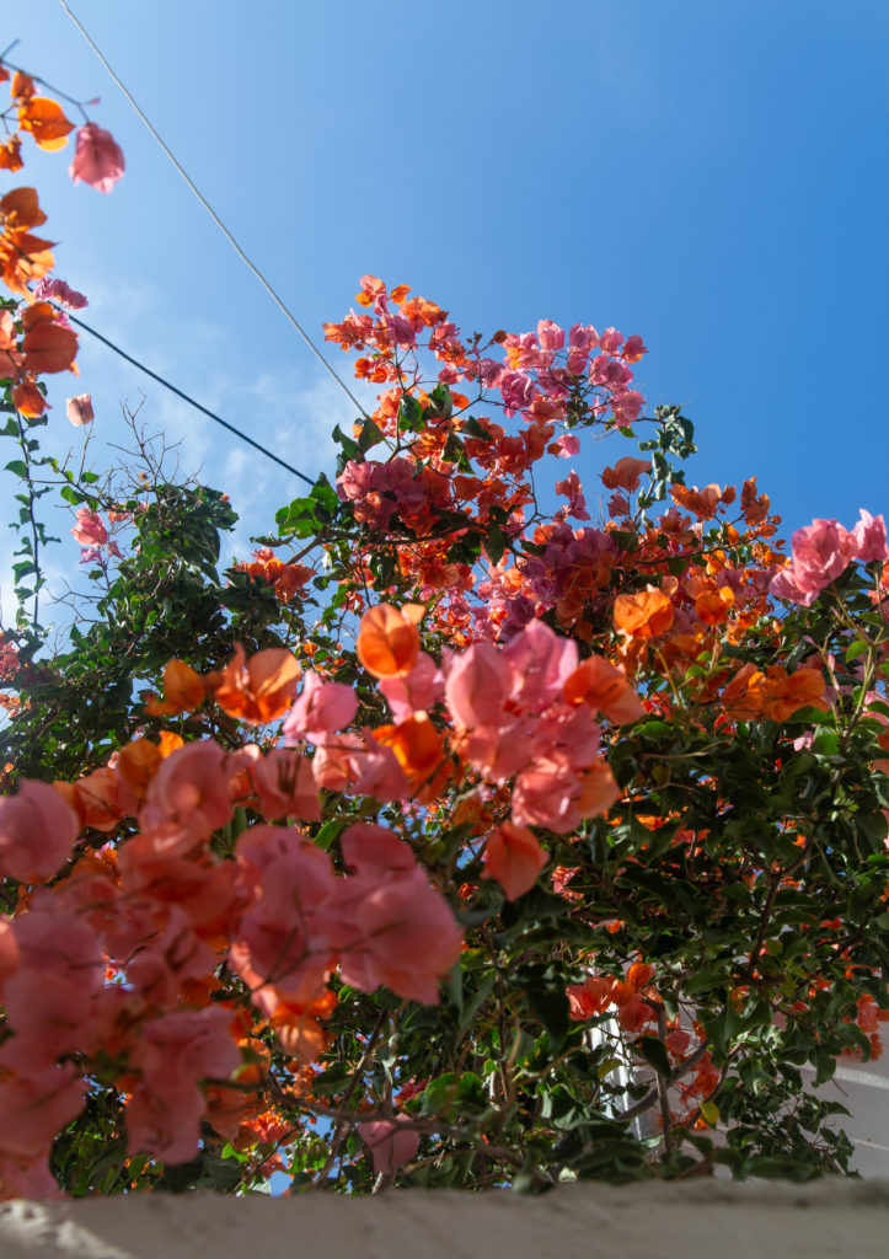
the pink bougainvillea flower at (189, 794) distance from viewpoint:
0.343 meters
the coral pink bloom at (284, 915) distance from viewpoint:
0.328 meters
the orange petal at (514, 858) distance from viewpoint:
0.411 meters
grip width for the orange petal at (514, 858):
0.031 meters
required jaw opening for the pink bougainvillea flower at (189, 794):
0.031 meters
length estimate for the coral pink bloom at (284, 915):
0.059 meters
